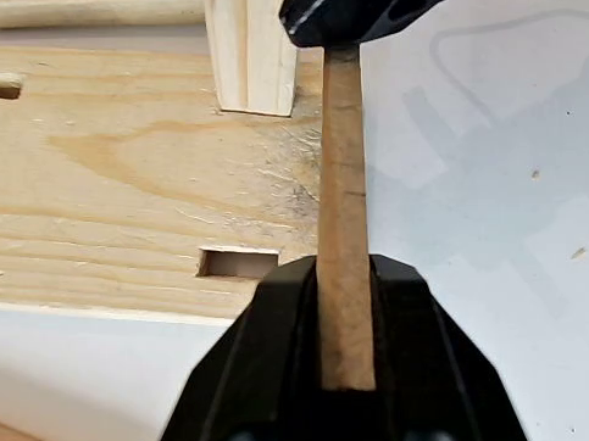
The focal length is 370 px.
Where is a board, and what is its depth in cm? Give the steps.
Position in the image: (103, 190)
Edges: (125, 315), (132, 52)
Size in pixels = sqrt((132 - 125)^2 + (315 - 52)^2) = 263 px
True size: about 13.2 cm
Depth = focal length * true size / size in pixels = 370 * 13.2 / 263 = 18.6 cm
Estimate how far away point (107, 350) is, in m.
0.18
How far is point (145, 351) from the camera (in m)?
0.18
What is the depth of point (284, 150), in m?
0.18
